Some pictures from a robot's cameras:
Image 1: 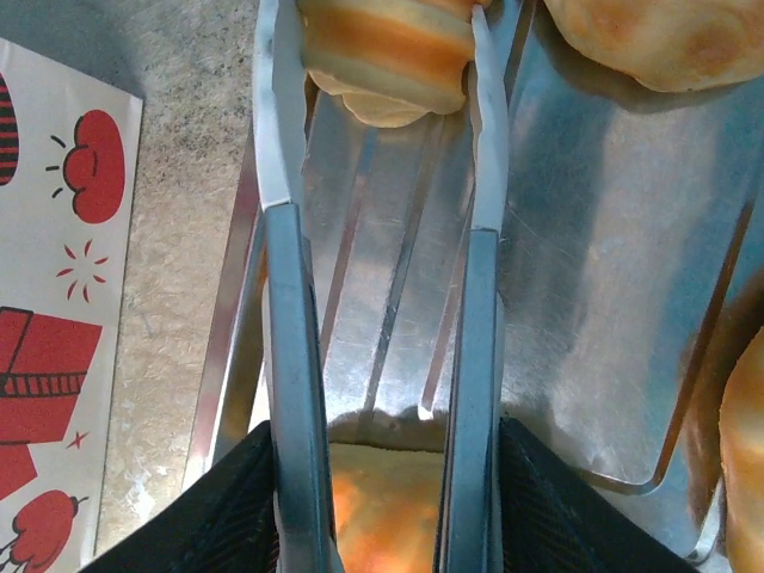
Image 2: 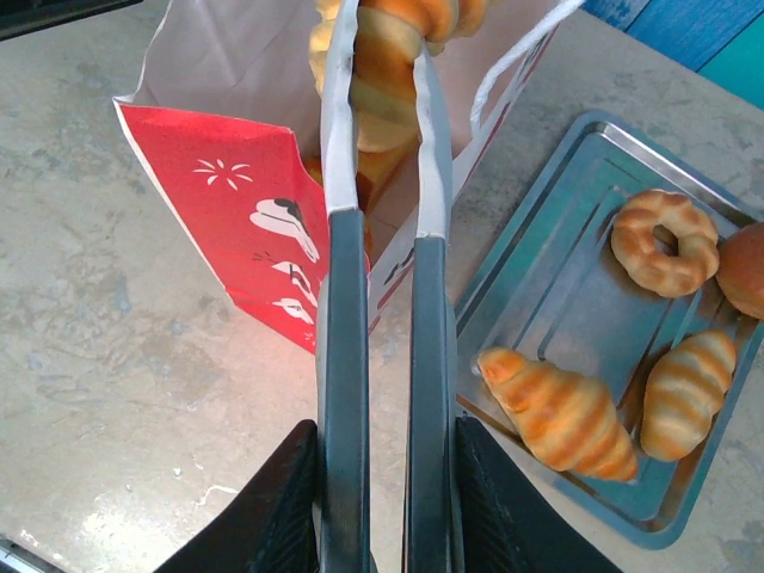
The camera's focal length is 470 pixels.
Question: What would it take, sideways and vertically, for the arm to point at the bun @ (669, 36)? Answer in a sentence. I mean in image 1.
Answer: Centering the claw on the bun @ (669, 36) means moving it 3.1 inches to the right and 2.9 inches up.

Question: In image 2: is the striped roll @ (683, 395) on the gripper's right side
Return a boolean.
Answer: True

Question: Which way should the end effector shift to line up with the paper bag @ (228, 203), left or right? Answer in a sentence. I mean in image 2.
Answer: The paper bag @ (228, 203) is positioned to the gripper's left.

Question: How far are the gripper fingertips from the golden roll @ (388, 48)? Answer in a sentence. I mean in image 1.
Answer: The golden roll @ (388, 48) sits 4.1 inches from the gripper's fingertips.

